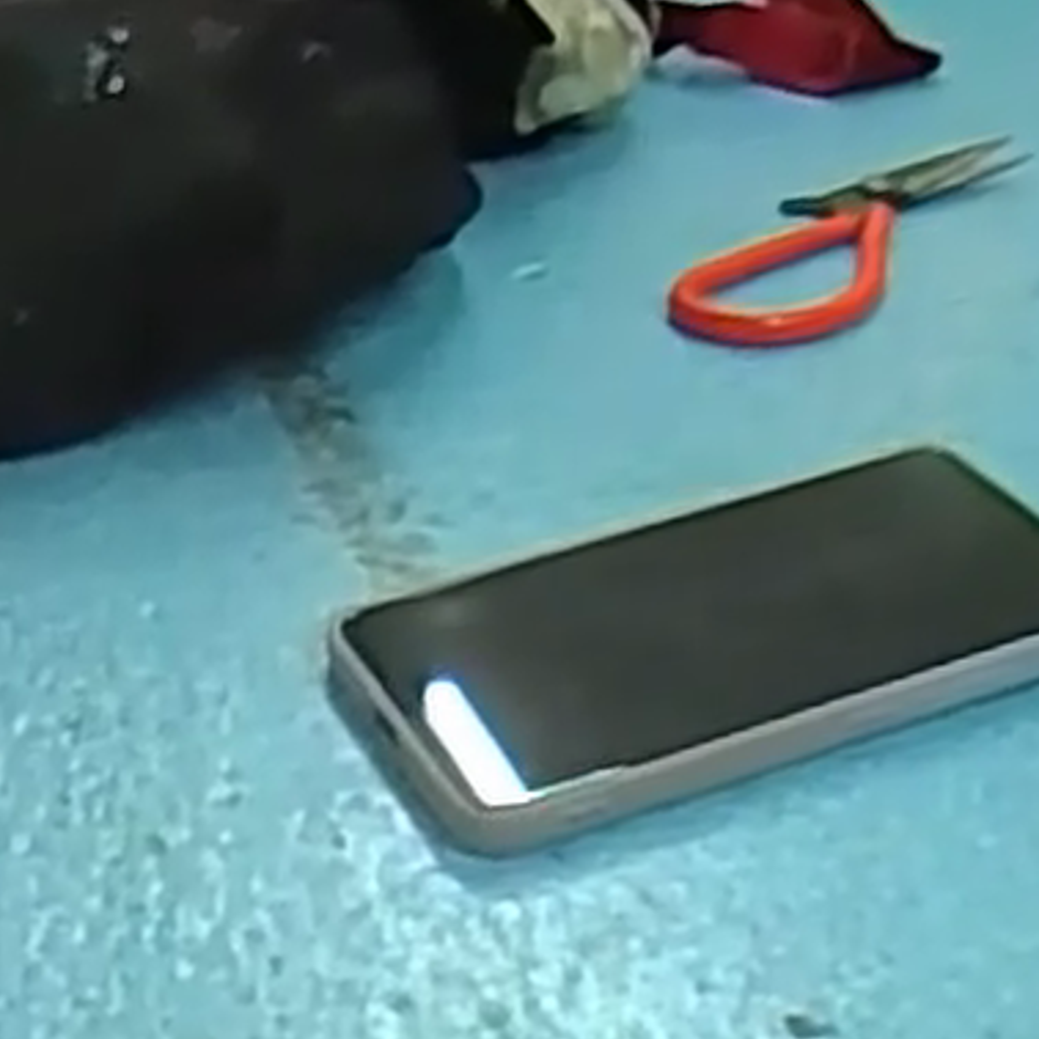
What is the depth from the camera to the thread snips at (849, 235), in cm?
65.2
